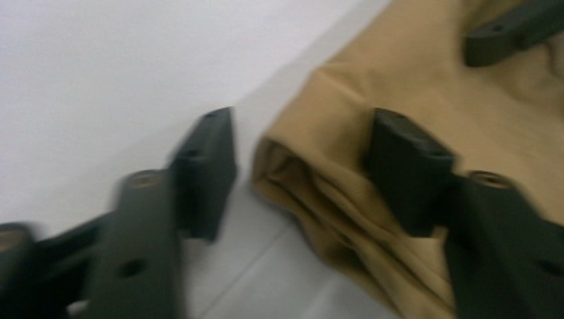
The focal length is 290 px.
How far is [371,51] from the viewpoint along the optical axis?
0.113 metres

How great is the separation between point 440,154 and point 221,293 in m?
0.077

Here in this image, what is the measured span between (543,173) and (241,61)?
0.507 ft

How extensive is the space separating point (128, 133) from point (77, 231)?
0.043 metres

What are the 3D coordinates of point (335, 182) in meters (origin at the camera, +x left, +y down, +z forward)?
(-0.017, 0.007, 0.091)

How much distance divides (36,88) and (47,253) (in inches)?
2.46

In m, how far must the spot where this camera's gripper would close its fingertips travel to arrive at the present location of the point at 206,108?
0.037

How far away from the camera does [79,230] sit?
0.213 feet

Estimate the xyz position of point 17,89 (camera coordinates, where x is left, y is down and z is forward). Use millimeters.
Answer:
(85, -23, 93)

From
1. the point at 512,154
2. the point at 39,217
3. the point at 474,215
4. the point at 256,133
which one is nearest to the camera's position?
the point at 474,215

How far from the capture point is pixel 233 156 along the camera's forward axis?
0.095m

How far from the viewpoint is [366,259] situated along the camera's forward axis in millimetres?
93

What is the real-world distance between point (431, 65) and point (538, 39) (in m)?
0.041

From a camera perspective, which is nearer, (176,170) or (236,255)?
(176,170)

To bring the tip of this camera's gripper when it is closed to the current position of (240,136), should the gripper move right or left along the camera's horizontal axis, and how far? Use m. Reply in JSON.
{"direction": "left", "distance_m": 0.021}

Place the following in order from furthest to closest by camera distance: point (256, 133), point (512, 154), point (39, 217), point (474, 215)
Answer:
point (512, 154)
point (256, 133)
point (39, 217)
point (474, 215)

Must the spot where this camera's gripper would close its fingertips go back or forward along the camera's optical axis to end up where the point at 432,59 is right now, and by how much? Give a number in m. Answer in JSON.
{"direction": "forward", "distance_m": 0.023}

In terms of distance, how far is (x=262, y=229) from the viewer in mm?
102

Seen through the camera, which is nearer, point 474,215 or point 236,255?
point 474,215

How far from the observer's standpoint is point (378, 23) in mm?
121

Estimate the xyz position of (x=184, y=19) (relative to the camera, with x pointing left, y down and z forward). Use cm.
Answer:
(4.1, -5.8, 11.9)

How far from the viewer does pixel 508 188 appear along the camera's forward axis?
0.070 metres

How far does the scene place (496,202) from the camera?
0.214ft

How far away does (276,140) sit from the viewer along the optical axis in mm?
87

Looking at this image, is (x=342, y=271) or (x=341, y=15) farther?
(x=341, y=15)

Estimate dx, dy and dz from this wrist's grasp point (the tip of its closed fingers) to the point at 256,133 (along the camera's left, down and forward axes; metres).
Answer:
(0.015, -0.006, 0.005)

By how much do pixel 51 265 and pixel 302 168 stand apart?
6.9cm
